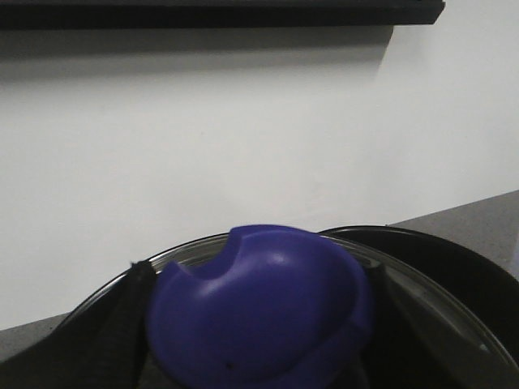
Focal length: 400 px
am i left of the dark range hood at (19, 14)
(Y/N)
N
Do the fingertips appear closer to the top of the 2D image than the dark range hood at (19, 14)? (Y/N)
N.
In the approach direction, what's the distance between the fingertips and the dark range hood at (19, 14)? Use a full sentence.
Along the tool axis, the dark range hood at (19, 14) sits beyond the tool tip by 22.5 cm.
